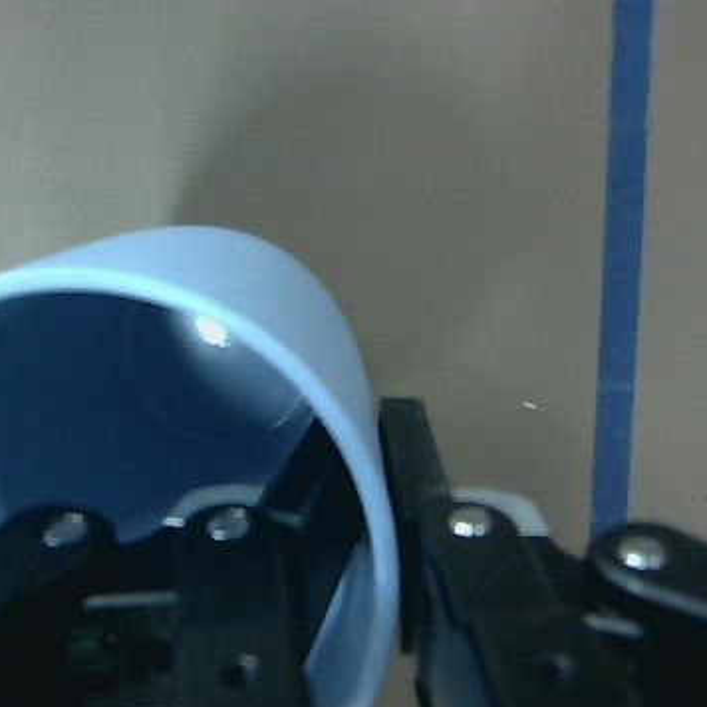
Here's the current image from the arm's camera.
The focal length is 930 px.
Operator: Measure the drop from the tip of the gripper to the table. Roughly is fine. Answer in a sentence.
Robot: I'd estimate 3 in.
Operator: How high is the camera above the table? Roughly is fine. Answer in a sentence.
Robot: The camera is at 9 in.
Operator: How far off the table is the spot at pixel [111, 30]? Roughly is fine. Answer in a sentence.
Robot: Its height is 0 in.
